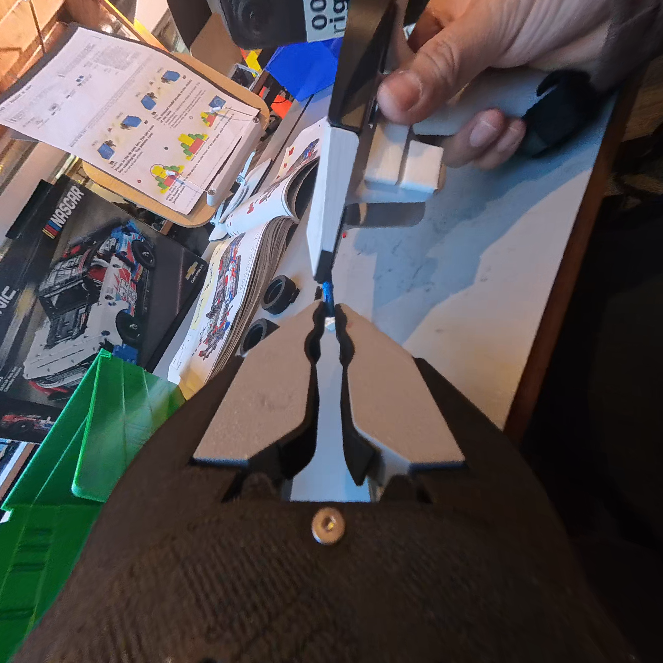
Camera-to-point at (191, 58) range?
22.7 inches
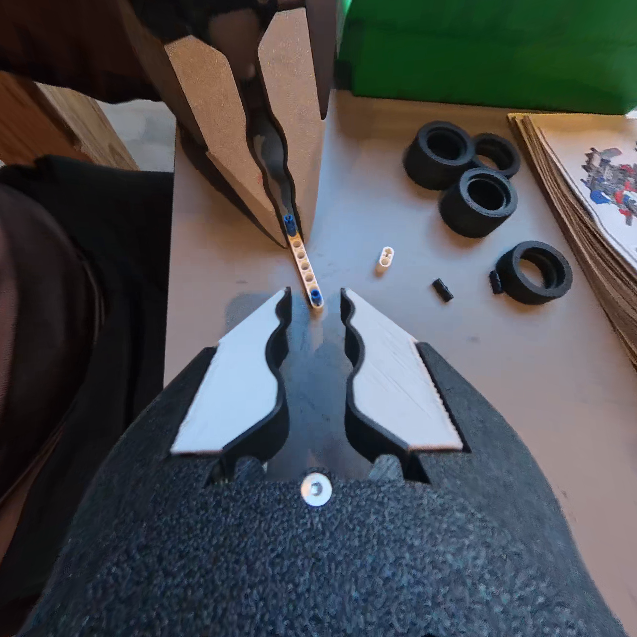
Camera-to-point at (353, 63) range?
8.1 inches
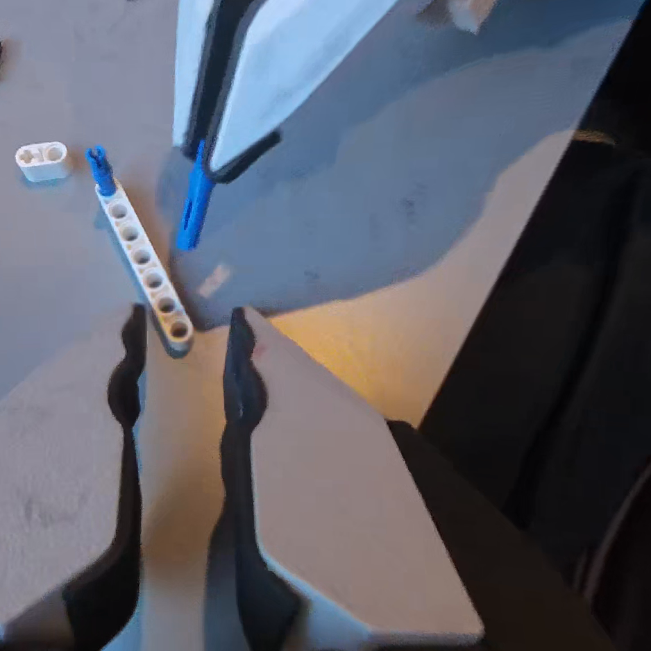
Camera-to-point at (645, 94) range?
37.9 inches
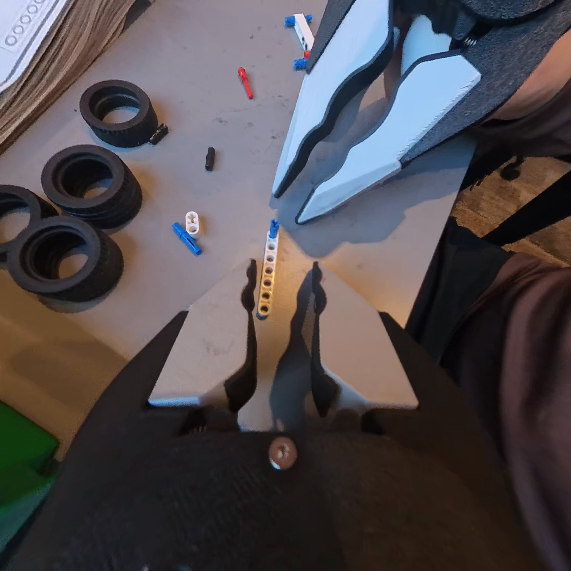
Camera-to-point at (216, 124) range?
7.0 inches
